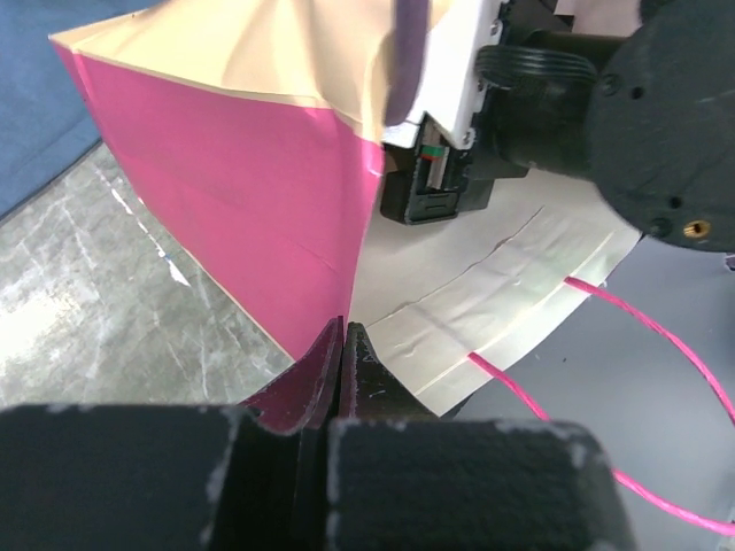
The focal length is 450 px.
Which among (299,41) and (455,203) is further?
(455,203)

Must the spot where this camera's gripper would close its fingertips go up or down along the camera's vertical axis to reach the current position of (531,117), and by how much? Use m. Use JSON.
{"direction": "up", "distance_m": 0.079}

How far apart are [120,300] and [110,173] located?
3.63 inches

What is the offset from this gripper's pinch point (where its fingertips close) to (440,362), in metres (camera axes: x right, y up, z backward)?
(0.038, -0.019, -0.047)

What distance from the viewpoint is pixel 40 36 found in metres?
0.312

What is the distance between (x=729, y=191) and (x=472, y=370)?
0.122 m

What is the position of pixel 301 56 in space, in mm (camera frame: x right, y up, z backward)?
(-17, 60, -120)

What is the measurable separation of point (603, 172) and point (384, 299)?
134mm

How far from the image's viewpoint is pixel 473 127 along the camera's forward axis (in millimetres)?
173

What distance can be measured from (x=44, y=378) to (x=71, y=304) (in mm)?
50

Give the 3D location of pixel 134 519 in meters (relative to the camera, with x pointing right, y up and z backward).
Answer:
(-0.015, -0.016, -0.029)

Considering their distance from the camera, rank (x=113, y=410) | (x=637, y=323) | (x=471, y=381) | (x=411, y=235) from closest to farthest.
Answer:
(x=113, y=410), (x=471, y=381), (x=411, y=235), (x=637, y=323)

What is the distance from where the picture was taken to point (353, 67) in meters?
0.110

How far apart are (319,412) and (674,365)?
635 millimetres

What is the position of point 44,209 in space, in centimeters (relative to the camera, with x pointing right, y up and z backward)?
(-21.8, 4.7, -30.1)

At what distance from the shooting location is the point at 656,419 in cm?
53.2

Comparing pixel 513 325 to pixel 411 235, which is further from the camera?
pixel 411 235

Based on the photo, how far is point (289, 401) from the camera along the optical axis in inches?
3.24

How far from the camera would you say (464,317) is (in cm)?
21.5

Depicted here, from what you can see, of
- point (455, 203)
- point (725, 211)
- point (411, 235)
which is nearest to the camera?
point (725, 211)

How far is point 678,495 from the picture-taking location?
20.82 inches

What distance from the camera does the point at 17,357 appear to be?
0.930 feet

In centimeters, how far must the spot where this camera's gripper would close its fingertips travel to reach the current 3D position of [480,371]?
7.6

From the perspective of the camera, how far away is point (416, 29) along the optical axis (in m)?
0.113

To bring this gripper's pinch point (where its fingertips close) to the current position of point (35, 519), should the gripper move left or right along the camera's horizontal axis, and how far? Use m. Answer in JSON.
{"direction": "left", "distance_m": 0.016}

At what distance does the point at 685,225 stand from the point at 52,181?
356 millimetres

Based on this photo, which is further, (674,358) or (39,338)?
(674,358)
